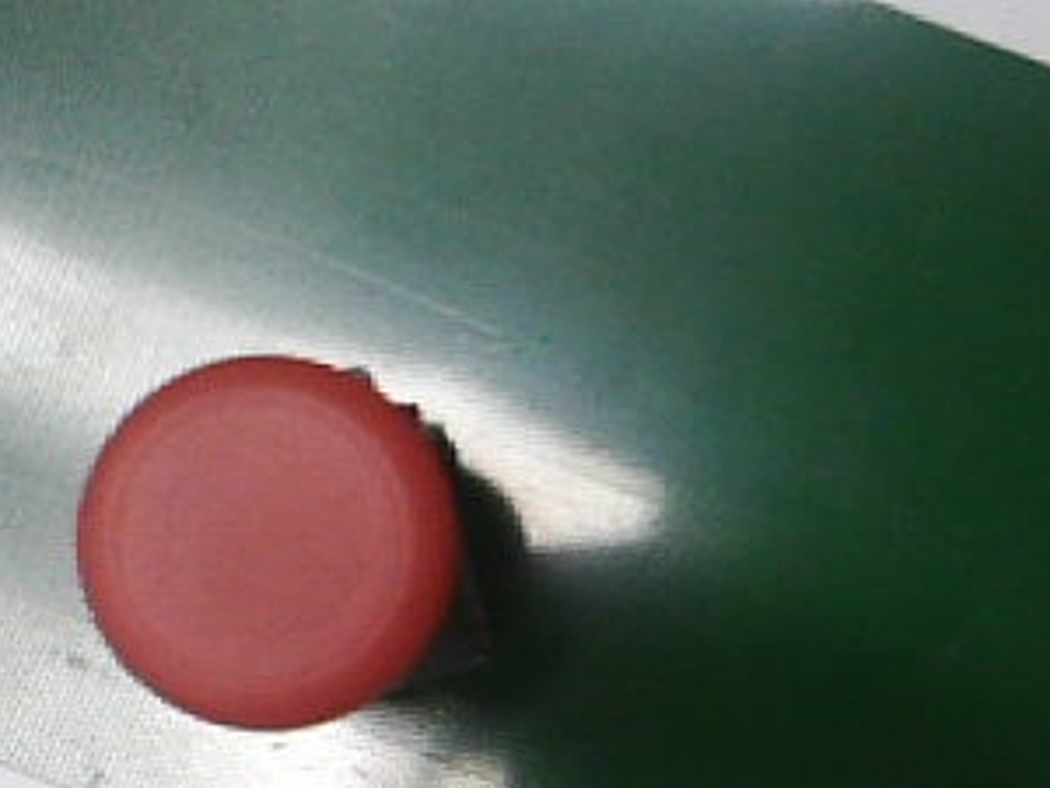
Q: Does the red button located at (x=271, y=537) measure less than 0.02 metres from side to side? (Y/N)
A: N.
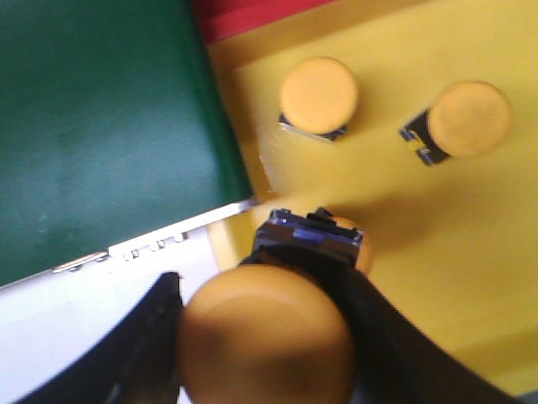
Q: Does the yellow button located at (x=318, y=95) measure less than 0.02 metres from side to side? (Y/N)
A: N.
